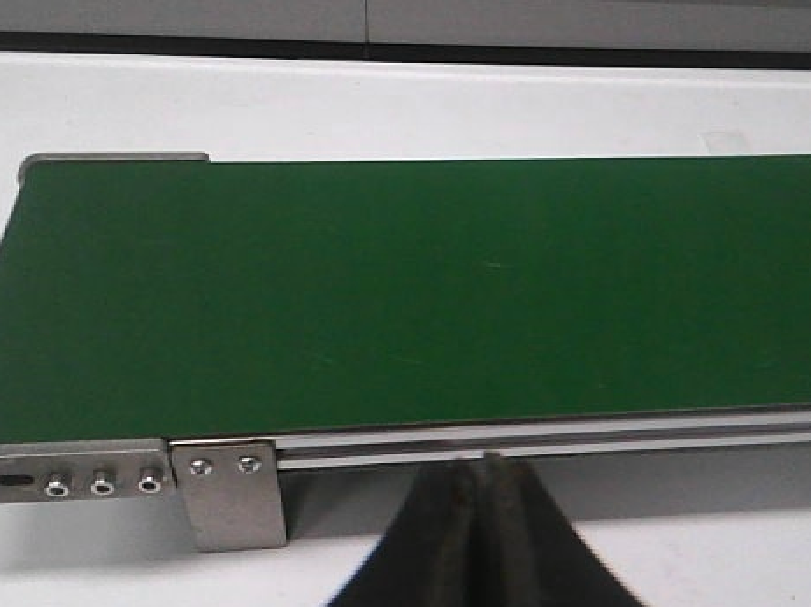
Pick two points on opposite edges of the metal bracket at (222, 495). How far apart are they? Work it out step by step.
Real span ≈ 3.3 cm
Edges: (184, 498), (280, 491)
Span in the image = √((280 − 184)² + (498 − 491)²) = 96 px
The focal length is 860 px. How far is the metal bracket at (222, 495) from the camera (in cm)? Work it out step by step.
Depth = focal length × real span ÷ span in the image = 860 × 3.3 ÷ 96 = 29.6 cm
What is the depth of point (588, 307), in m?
0.341
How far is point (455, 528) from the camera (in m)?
0.098
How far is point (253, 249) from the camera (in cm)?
35.0
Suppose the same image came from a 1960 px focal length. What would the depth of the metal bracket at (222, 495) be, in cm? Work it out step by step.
Depth = focal length × real span ÷ span in the image = 1960 × 3.3 ÷ 96 = 67.4 cm
